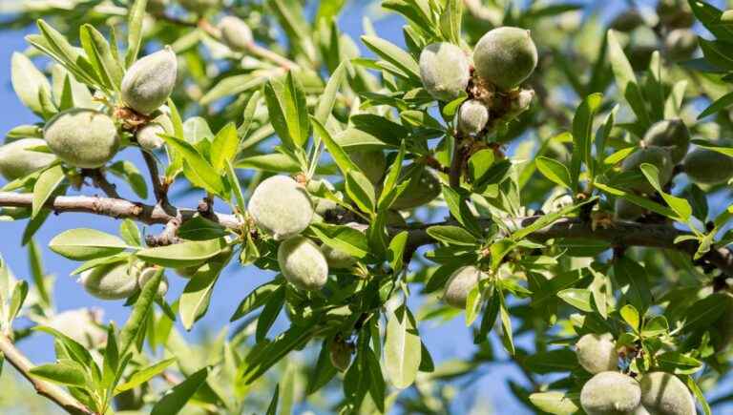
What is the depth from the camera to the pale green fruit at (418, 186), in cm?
127.3
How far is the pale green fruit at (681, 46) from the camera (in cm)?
155.5
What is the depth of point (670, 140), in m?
1.32
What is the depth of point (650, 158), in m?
1.28
